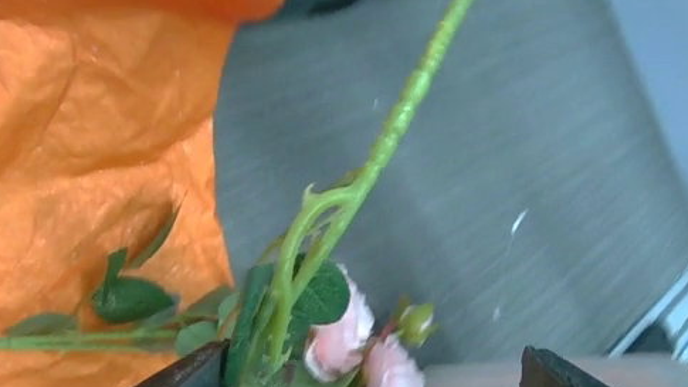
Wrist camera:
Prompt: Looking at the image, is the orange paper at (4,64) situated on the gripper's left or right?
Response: left

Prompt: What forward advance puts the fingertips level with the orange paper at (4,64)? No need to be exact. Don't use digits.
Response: one hundred eighty-five millimetres

